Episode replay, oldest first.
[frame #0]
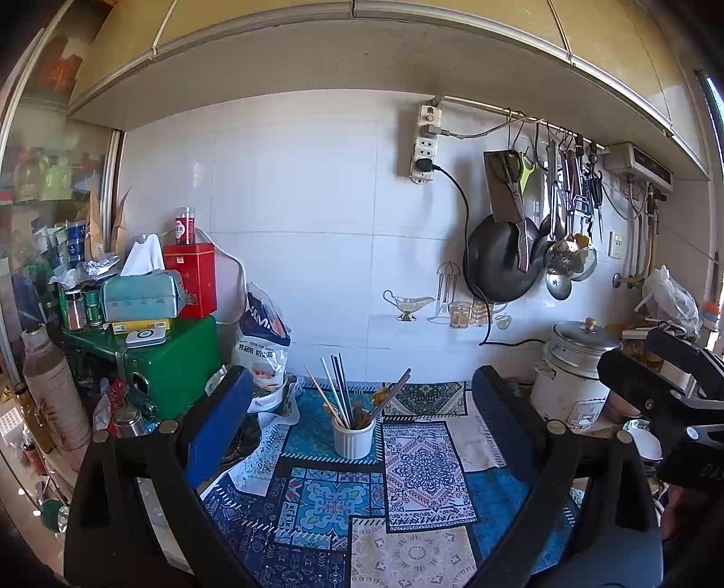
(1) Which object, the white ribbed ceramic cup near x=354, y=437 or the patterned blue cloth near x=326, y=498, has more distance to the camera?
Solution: the white ribbed ceramic cup
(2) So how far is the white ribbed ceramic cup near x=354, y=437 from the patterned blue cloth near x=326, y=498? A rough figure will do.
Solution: 14 centimeters
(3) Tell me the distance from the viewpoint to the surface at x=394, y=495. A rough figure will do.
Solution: 43 centimeters
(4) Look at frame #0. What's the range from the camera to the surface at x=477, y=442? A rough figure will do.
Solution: 57 centimeters
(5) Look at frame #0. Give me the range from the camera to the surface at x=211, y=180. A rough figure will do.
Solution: 63 centimeters
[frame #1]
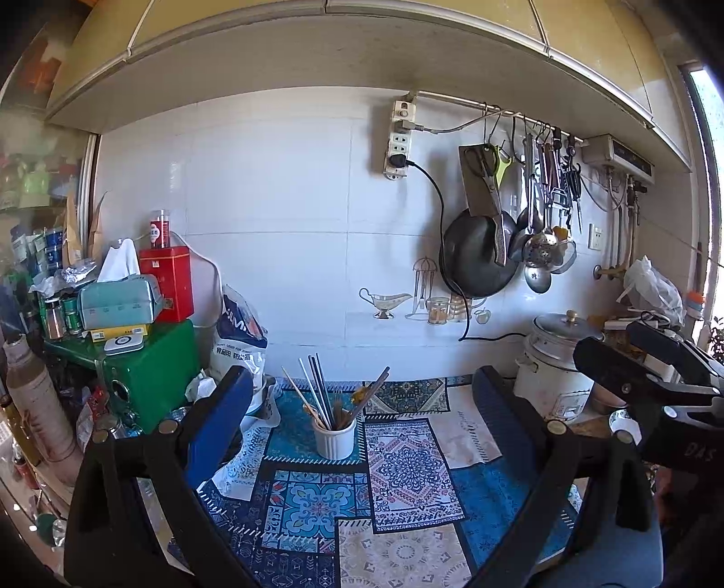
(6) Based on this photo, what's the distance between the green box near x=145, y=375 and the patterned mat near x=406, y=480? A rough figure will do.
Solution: 57 centimeters
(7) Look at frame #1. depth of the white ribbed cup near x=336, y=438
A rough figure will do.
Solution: 50 centimeters
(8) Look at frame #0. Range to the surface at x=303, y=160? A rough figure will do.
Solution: 62 centimeters
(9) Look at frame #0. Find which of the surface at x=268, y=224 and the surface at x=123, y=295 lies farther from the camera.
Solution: the surface at x=268, y=224
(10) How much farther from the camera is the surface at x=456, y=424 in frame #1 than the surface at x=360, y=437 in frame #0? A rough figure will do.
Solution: 13 centimeters
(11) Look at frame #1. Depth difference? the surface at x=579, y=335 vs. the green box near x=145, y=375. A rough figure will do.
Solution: 12 centimeters
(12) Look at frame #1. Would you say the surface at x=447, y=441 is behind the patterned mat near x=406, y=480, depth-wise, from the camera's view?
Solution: yes
